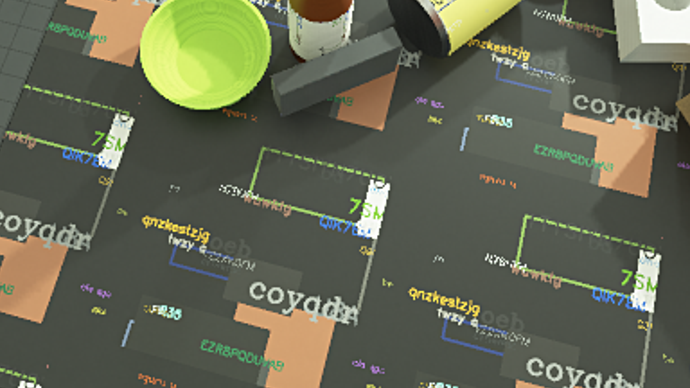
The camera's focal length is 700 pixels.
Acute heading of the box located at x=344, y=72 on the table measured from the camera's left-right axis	24°
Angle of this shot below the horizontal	79°
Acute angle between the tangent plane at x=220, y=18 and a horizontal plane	44°
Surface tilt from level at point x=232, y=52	2°
